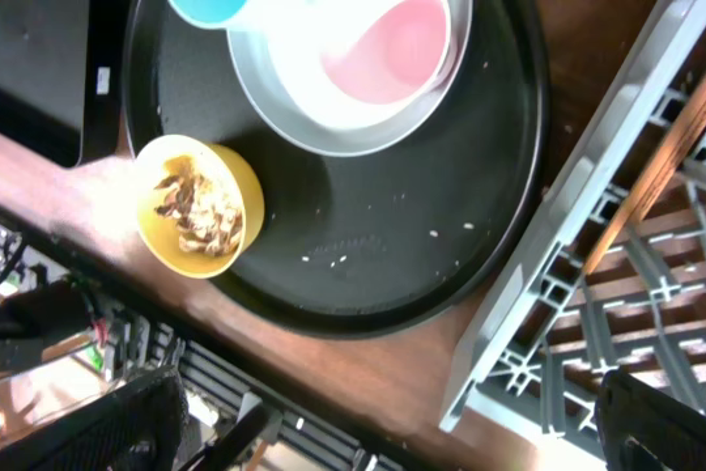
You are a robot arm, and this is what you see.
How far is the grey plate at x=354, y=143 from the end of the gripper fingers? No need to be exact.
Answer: From the end effector fingertips to the grey plate it is 254 millimeters.
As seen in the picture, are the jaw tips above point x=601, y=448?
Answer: Yes.
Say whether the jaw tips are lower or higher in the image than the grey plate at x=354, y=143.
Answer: In the image, the jaw tips appear lower than the grey plate at x=354, y=143.
